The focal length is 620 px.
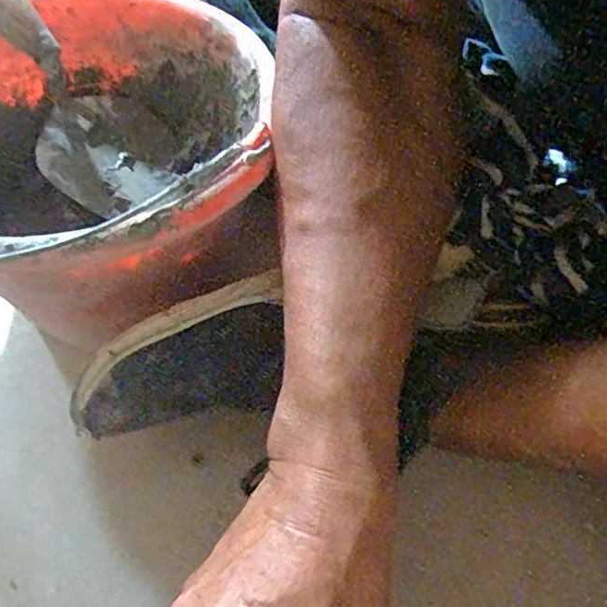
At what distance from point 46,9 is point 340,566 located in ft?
1.277

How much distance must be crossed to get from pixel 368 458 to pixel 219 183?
0.150 m

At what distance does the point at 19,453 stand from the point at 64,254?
176 mm

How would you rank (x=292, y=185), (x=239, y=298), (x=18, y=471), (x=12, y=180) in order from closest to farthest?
(x=292, y=185), (x=239, y=298), (x=18, y=471), (x=12, y=180)

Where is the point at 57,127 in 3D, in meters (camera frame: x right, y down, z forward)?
(-0.170, -0.122, 0.421)

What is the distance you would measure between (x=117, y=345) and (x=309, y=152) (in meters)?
0.137

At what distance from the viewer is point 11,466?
385 mm

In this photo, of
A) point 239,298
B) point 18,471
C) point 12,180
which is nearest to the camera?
point 239,298

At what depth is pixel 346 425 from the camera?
0.269 m

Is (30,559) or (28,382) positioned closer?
(30,559)

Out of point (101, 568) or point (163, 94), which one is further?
point (163, 94)

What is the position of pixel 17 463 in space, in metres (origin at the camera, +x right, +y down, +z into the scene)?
(-0.179, 0.100, 0.387)

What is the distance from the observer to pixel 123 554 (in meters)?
0.359

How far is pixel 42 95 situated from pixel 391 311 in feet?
1.051

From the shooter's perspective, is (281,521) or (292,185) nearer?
(281,521)

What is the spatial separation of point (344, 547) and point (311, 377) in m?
0.073

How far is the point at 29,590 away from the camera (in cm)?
34.5

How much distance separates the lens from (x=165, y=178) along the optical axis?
1.434 feet

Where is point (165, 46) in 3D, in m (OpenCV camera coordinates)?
(-0.096, -0.179, 0.423)

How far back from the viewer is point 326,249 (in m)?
0.290

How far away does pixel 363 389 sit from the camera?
274 mm

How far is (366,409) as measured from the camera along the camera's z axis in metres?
0.273

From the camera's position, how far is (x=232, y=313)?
33.3cm
